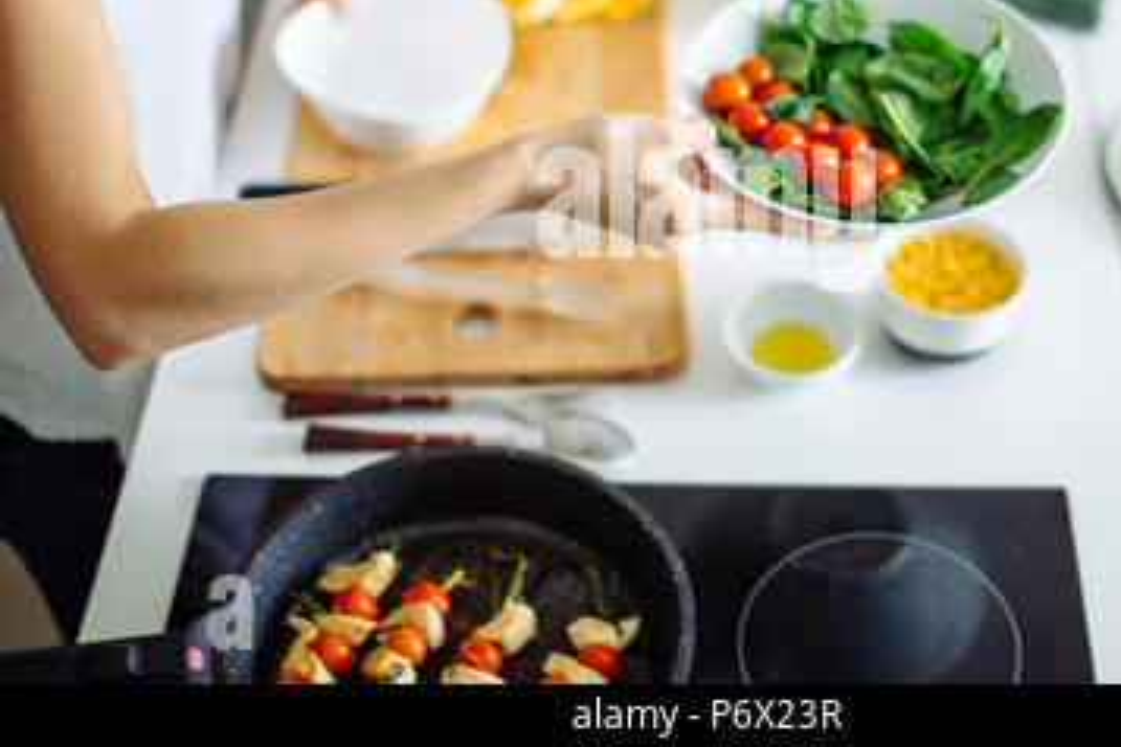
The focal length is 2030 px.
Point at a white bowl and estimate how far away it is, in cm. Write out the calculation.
Location: (899, 7)
Endpoints: (686, 54), (1062, 73)
Span in pixels = sqrt((1062 - 686)**2 + (73 - 54)**2) = 376 px
Physical span ~ 22.6 cm
Depth = focal length * physical span / span in pixels = 2030 * 22.6 / 376 = 122.0 cm
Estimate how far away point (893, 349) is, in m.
1.238
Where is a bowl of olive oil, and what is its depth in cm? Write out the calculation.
Location: (792, 334)
Endpoints: (726, 334), (858, 334)
Span in pixels = 858 - 726 = 132 px
Physical span ~ 8.0 cm
Depth = focal length * physical span / span in pixels = 2030 * 8.0 / 132 = 123.0 cm
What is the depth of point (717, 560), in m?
1.140
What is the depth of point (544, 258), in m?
1.276
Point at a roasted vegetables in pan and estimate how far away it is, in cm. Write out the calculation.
Location: (466, 616)
Endpoints: (287, 619), (632, 610)
Span in pixels = sqrt((632 - 287)**2 + (619 - 610)**2) = 345 px
Physical span ~ 18.4 cm
Depth = focal length * physical span / span in pixels = 2030 * 18.4 / 345 = 108.3 cm
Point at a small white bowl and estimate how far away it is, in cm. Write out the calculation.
Location: (400, 61)
Endpoints: (287, 80), (510, 39)
Span in pixels = sqrt((510 - 287)**2 + (80 - 39)**2) = 227 px
Physical span ~ 15.4 cm
Depth = focal length * physical span / span in pixels = 2030 * 15.4 / 227 = 137.7 cm
